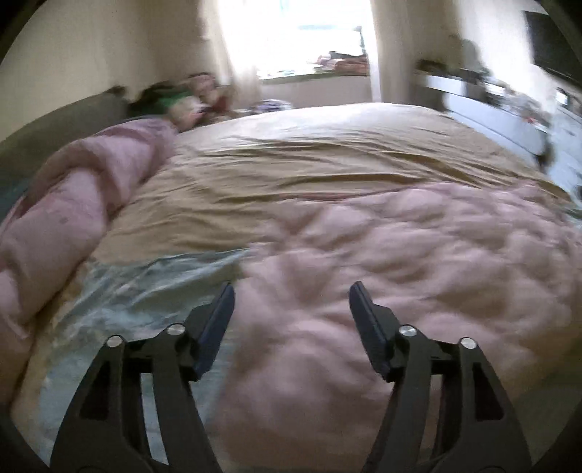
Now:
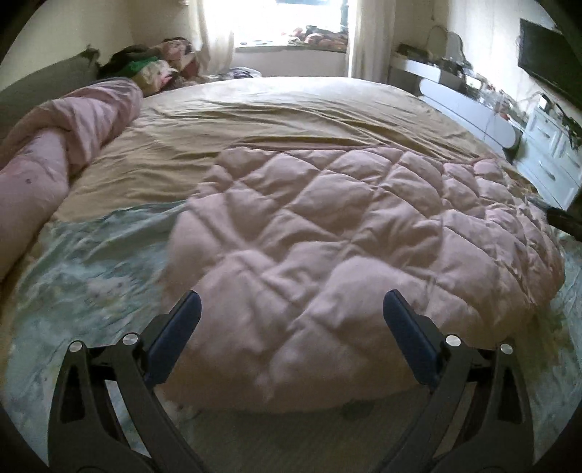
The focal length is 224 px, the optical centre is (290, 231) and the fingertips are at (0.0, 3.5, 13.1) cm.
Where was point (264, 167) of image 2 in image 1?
[324, 222]
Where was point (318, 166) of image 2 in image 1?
[378, 214]
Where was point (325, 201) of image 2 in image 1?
[392, 255]
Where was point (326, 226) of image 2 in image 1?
[395, 282]
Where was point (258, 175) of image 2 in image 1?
[319, 232]
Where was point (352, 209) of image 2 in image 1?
[421, 260]
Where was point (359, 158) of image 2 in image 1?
[418, 200]
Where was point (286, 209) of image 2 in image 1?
[352, 267]
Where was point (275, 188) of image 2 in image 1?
[338, 244]
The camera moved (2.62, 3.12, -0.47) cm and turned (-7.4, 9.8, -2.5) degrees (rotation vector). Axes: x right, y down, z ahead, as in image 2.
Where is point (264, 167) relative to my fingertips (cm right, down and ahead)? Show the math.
In image 1: (324, 222)
Lens distortion: small
Corrected for the turn = (324, 222) rotated by (7.4, -9.8, 2.5) degrees = (287, 194)
Shift in y = 194 − 167 = 27 px
Pixels from centre = 194 − 231 = -37 px
Depth = (focal length × move down − pixels from centre × move ahead) / shift = (224 × 3.12 − (-37) × (-0.47)) / 27 = (698.88 − 17.39) / 27 = 681.49 / 27 = 25.2 cm
Right of the camera ≈ -3.0 cm
Down from the camera ≈ -7.4 cm
From the fingertips = (right, down, depth) − fingertips = (-3.0, -7.4, 25.2) − (0.0, 3.5, 13.1) = (-3.0, -10.9, 12.1) cm
Between the fingers? no
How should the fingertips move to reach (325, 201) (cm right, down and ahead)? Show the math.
In image 1: (392, 255)
Lens distortion: too large to triangulate
Depth by eye ≈ 20.3 cm
Right of the camera = (x − centre x) × depth / focal length = (325 − 290) × 20.3 / 224 = 3.2 cm
Down from the camera = (y − centre y) × depth / focal length = (201 − 231) × 20.3 / 224 = -2.7 cm
From the fingertips = (right, down, depth) − fingertips = (3.2, -2.7, 20.3) − (0.0, 3.5, 13.1) = (3.2, -6.2, 7.2) cm
Between the fingers? no
